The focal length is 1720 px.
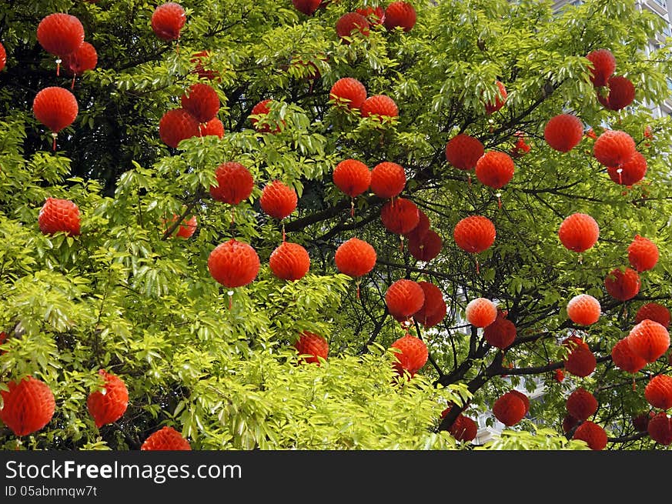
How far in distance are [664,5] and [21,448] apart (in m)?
68.9

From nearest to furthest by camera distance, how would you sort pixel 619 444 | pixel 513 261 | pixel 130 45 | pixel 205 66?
pixel 205 66 → pixel 130 45 → pixel 513 261 → pixel 619 444

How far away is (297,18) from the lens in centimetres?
1997

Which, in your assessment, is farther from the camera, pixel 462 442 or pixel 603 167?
pixel 603 167

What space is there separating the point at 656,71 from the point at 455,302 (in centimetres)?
867

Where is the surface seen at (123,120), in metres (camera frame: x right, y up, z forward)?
(-2.42, 1.50, 19.58)

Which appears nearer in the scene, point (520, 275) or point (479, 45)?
point (479, 45)

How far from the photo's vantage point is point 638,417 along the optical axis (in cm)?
2469

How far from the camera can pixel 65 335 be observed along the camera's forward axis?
11148 mm

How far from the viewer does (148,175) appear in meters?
14.5

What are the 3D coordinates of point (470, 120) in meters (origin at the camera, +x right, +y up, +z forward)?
(1.44, 1.41, 18.36)

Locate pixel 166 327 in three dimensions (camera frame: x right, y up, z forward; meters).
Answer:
(-1.25, -0.56, 12.70)

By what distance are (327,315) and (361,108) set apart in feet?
9.03

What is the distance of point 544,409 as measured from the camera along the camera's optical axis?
2822cm

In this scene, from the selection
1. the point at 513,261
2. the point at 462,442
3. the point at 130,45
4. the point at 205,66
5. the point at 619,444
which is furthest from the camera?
the point at 619,444

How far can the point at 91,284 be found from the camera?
14539 millimetres

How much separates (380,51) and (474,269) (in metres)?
6.91

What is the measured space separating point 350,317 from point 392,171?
8603 mm

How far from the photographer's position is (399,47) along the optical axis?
64.3 feet

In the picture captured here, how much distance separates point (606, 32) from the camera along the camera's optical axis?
1719 cm

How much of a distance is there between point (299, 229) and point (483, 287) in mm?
4956

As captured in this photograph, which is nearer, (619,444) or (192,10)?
(192,10)

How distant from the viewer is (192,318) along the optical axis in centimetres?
1259
